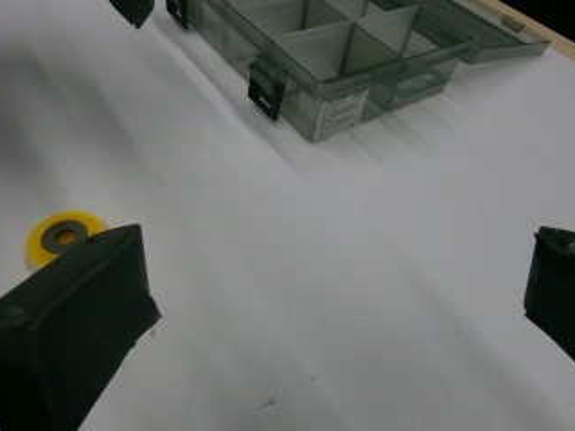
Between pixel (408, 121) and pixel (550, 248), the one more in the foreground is pixel (550, 248).
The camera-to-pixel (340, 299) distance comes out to 17.1 cm.
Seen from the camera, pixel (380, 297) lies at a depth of 17.3 cm.
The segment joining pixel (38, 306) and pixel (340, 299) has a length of 12.9 cm.
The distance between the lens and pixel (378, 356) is 15.7 cm.
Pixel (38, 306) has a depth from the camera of 5.9 cm.
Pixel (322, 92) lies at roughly 19.8 cm from the camera.
